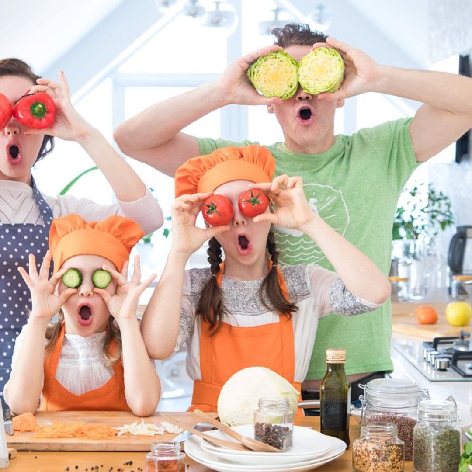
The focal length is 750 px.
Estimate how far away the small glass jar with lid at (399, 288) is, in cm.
409.0
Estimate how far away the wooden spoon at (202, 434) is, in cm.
139.6
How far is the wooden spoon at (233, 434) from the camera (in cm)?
138.2
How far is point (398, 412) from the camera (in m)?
1.495
